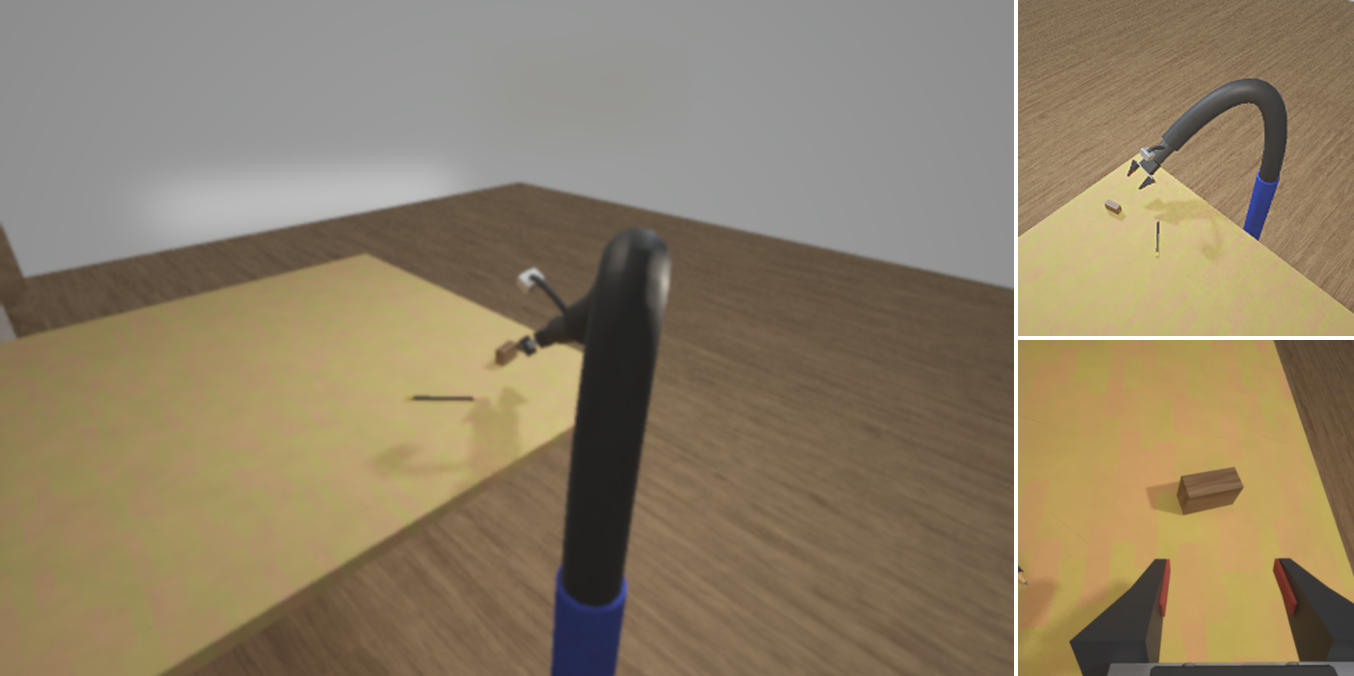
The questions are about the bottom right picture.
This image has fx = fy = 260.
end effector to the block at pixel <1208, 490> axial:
0.102 m
